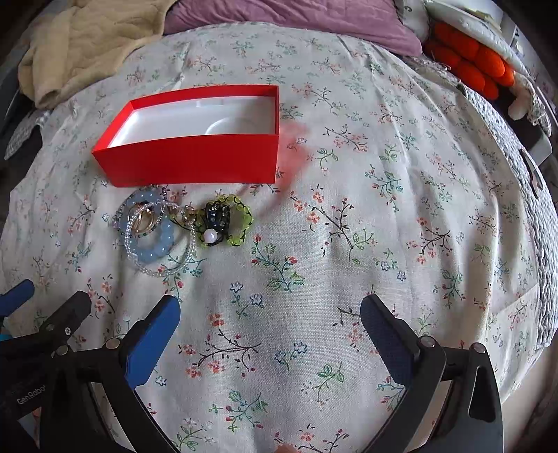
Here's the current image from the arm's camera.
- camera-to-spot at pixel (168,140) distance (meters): 0.143
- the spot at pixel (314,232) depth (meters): 0.174
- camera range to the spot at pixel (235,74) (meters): 0.275
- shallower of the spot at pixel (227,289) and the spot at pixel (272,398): spot at pixel (272,398)
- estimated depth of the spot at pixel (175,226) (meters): 0.176
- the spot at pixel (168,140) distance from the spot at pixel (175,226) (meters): 0.074
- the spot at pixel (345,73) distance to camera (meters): 0.282
